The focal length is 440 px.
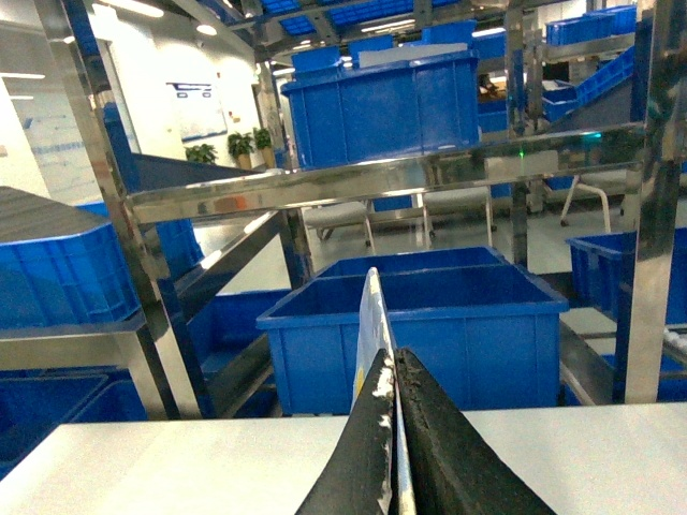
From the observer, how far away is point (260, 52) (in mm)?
1144

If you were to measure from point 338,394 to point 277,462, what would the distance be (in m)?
0.165

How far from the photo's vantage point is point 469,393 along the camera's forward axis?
0.660 meters

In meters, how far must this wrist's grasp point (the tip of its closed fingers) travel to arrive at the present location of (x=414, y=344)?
0.575

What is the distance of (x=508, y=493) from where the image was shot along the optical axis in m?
0.061

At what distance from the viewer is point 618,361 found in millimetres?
569

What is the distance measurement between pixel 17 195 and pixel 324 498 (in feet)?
4.082

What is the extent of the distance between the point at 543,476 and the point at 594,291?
752 millimetres

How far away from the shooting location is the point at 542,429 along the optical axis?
537 millimetres

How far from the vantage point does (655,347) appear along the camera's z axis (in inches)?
20.73

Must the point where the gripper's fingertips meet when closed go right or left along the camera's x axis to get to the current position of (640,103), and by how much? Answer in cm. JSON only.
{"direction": "right", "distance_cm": 29.2}

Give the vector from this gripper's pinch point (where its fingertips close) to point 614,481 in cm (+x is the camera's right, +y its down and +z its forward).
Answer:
(27.2, 20.8, 35.9)

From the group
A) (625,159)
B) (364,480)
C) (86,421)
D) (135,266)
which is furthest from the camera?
(86,421)

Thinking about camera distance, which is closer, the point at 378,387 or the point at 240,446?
the point at 378,387

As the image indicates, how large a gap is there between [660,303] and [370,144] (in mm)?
507

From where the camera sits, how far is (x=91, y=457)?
0.625m

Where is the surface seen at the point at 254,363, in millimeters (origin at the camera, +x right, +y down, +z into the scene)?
(-220, 219, 978)

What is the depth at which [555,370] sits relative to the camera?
633mm

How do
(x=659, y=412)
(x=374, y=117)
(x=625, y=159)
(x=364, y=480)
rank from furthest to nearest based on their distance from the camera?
(x=374, y=117)
(x=659, y=412)
(x=625, y=159)
(x=364, y=480)

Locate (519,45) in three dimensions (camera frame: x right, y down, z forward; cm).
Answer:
(40.9, -54.4, 105.5)

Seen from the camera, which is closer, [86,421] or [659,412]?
[659,412]

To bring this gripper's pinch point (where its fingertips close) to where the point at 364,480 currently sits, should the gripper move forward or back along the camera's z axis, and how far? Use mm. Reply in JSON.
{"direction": "back", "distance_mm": 37}

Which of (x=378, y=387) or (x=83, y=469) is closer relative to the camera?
(x=378, y=387)

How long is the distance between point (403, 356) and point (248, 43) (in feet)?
3.734

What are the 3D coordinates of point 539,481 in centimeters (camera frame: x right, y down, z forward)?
(20.7, 23.8, 47.5)

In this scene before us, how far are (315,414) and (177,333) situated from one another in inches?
10.17

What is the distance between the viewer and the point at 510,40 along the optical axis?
3.465 ft
